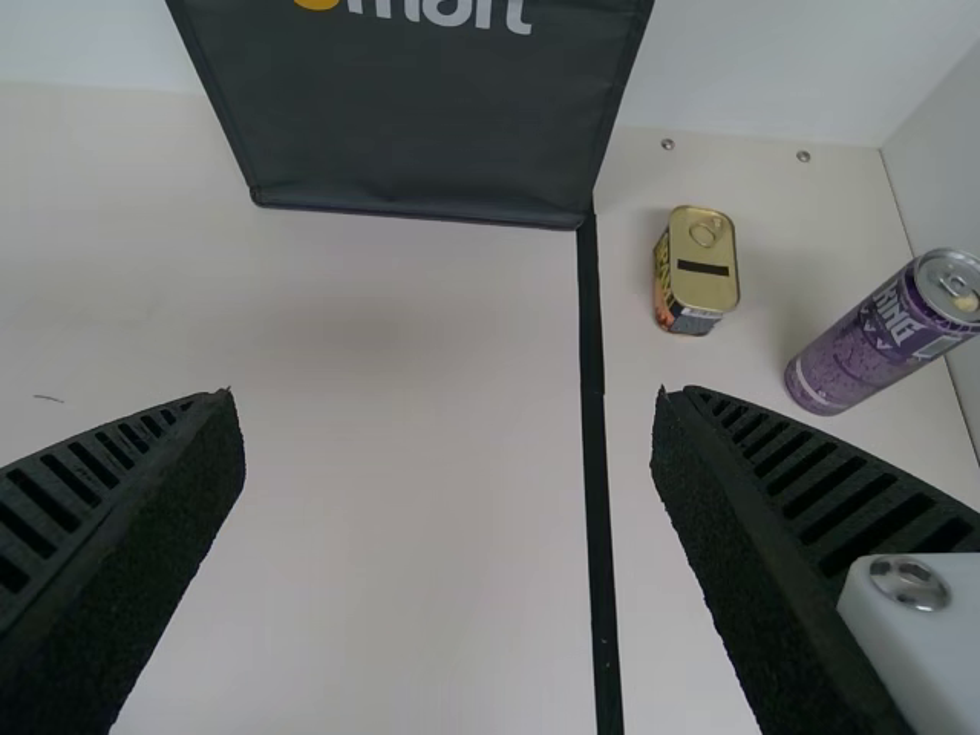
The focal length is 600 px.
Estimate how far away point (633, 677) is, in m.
0.390
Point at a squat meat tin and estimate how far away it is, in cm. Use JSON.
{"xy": [697, 276], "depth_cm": 47.6}
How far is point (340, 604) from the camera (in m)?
0.396
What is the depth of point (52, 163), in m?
0.533
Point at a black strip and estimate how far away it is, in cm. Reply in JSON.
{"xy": [596, 369], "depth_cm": 48.5}
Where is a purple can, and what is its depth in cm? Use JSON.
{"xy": [865, 352], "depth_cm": 40.4}
